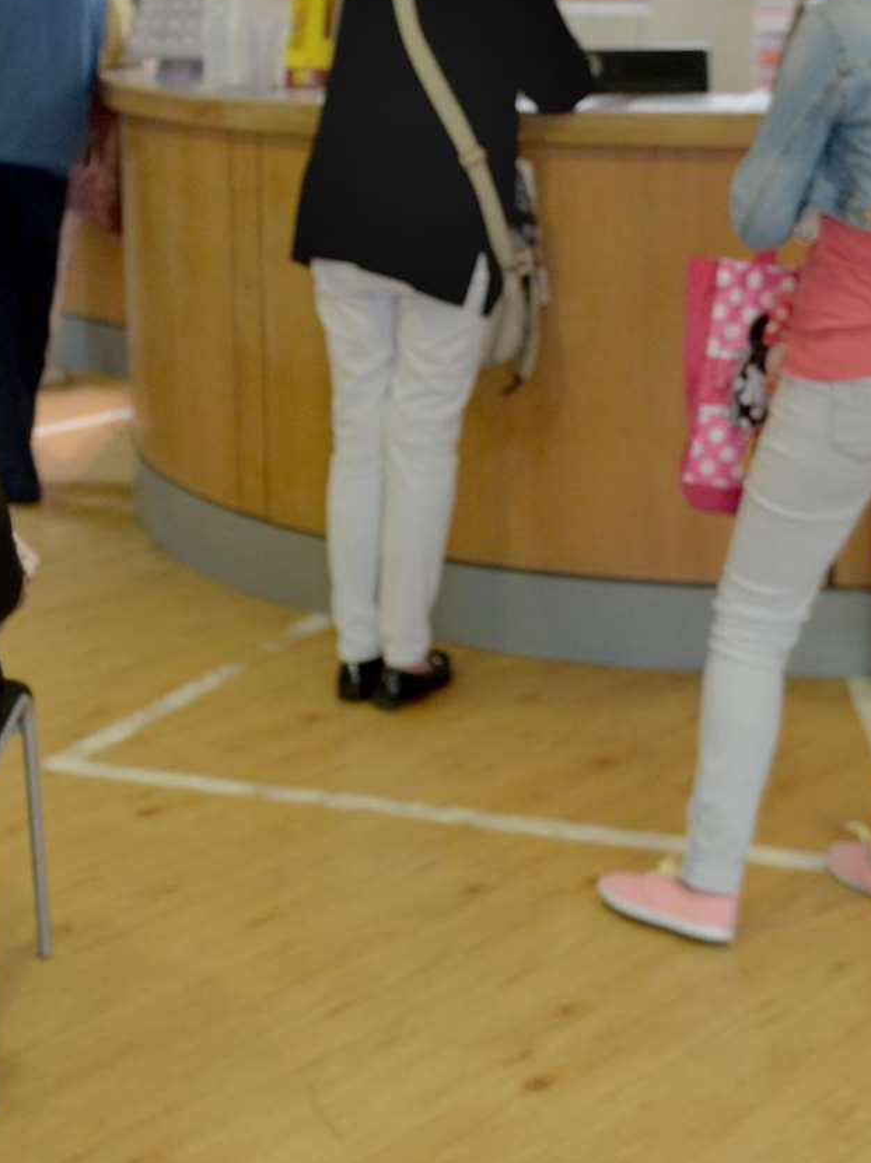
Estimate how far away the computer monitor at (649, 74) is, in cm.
435.5
